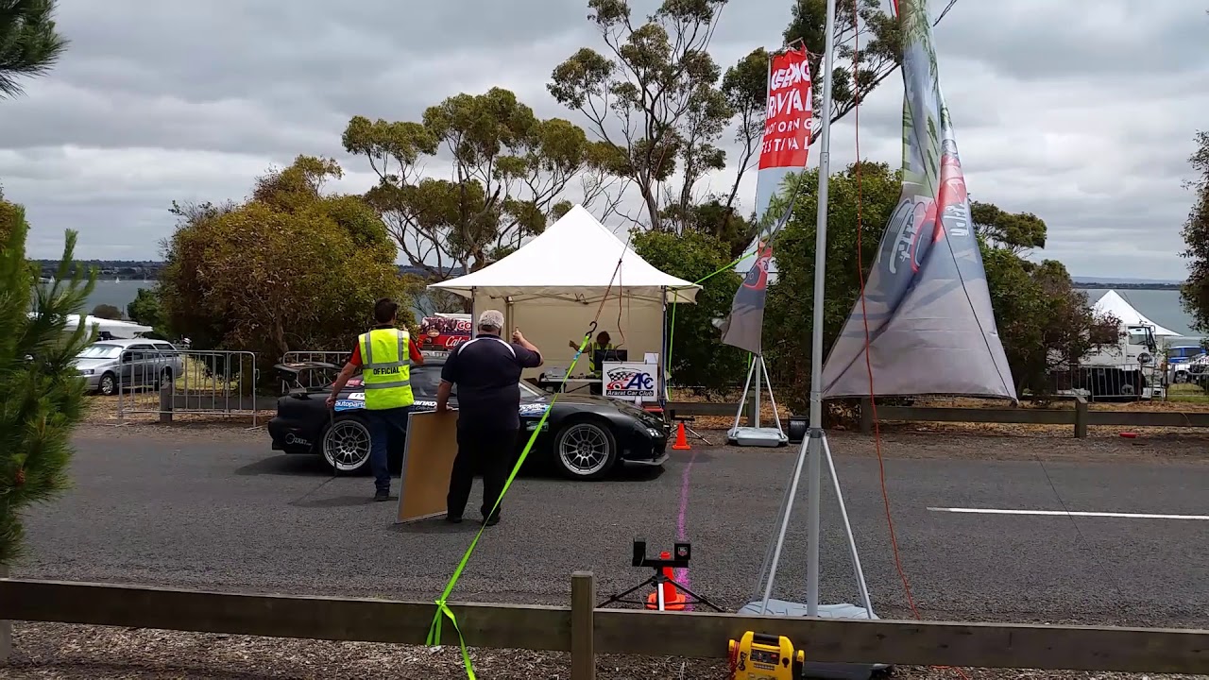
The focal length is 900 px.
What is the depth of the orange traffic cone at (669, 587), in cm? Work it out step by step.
Endpoints: (665, 550), (665, 610)
True size ≈ 32.7 cm
Apparent size = 610 - 550 = 60 px
Distance = focal length · true size / apparent size = 900 · 32.7 / 60 = 490.5 cm
